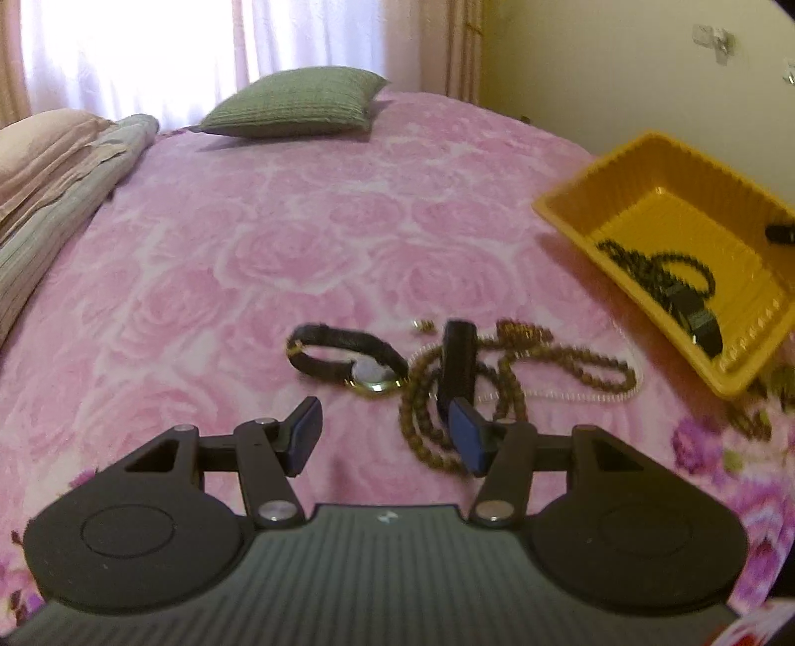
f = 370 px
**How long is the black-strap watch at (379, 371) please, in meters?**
0.076 meters

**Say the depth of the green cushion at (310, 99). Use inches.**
27.2 inches

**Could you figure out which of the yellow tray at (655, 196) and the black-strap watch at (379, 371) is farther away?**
the yellow tray

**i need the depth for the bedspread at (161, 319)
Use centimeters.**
27.7 centimeters

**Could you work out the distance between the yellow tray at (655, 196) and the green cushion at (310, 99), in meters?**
0.680 meters

